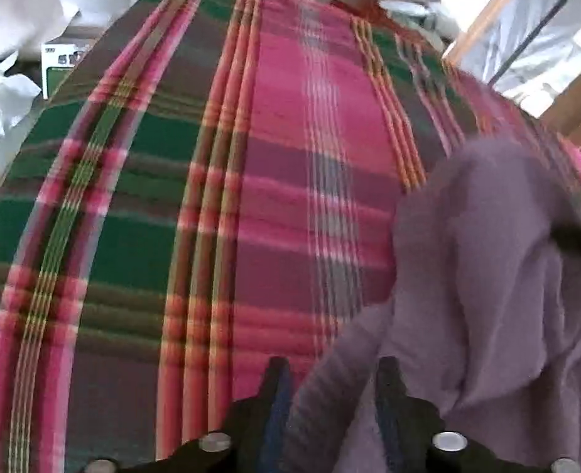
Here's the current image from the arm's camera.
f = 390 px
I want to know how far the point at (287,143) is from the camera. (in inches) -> roughly 9.9 in
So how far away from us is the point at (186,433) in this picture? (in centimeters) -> roughly 13.6 cm
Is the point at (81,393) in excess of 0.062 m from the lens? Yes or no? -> yes
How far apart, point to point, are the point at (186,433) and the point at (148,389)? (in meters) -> roughly 0.023 m
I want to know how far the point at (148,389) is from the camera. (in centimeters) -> roughly 14.1 cm
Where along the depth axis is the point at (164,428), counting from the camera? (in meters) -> roughly 0.134 m
